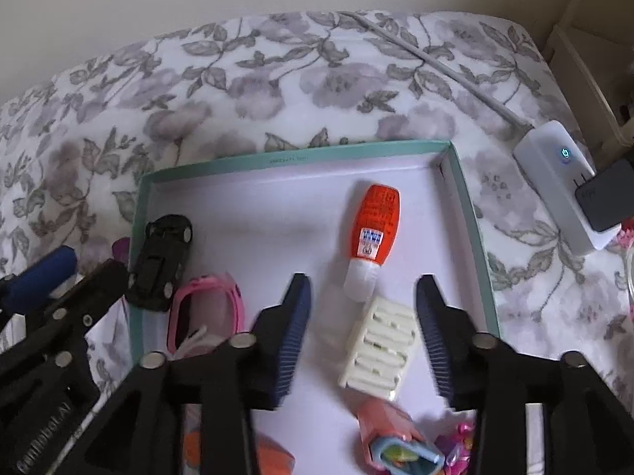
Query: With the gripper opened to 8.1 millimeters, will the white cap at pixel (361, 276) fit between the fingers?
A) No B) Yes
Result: A) No
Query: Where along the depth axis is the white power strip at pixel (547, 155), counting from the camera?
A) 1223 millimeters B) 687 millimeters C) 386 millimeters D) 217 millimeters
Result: D) 217 millimeters
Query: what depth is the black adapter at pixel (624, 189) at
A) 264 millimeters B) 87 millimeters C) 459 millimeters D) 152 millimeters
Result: D) 152 millimeters
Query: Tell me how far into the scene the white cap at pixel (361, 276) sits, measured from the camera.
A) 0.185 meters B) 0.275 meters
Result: A) 0.185 meters
